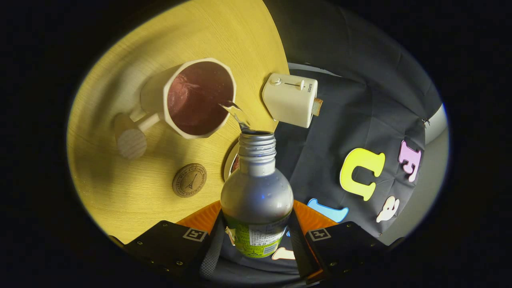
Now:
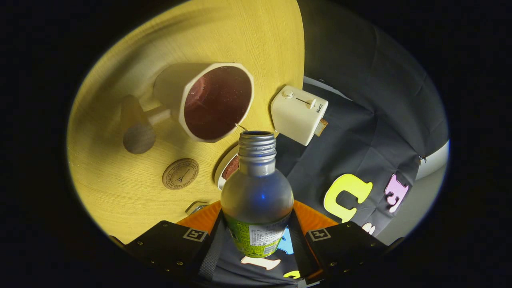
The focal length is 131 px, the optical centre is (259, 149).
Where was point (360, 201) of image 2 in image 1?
[377, 175]
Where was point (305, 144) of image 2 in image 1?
[306, 126]
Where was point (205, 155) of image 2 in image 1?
[208, 157]
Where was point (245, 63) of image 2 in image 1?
[221, 59]
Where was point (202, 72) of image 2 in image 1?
[176, 72]
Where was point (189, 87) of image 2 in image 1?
[167, 88]
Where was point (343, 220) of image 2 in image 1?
[364, 198]
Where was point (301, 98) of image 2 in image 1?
[289, 82]
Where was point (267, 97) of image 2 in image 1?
[256, 88]
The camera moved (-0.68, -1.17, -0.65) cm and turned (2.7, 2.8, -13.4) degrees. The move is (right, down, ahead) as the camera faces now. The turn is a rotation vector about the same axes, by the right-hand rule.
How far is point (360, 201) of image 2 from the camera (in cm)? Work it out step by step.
Same point in image 1: (377, 175)
Lens distortion: too large to triangulate
Estimated depth ≈ 56.3 cm
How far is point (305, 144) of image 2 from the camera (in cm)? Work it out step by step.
Same point in image 1: (306, 126)
Lens distortion: small
Corrected for the turn = (306, 126) rotated by (-2.7, -2.8, 13.4) degrees = (302, 143)
Disparity in x = 302 − 305 = -3 px, too small to triangulate
Estimated depth ≈ 47.7 cm
